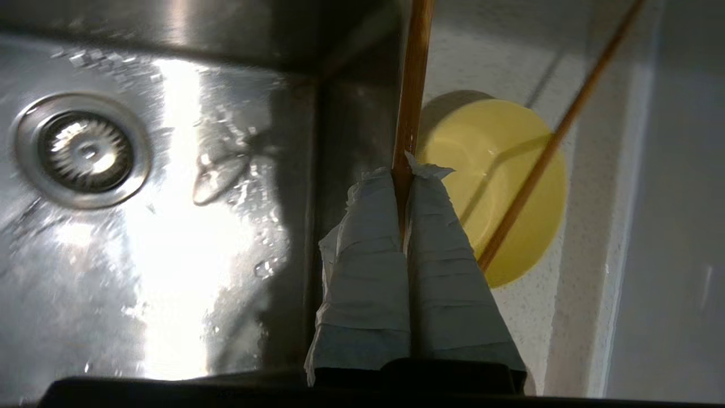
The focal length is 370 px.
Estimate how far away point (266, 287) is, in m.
0.45
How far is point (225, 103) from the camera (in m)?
0.41
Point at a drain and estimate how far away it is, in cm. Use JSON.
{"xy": [84, 160], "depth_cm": 37.4}
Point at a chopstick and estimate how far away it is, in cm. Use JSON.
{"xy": [590, 84], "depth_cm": 29.4}
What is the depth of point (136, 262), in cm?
40.2
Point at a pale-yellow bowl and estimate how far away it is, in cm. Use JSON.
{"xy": [487, 140], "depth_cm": 26.2}
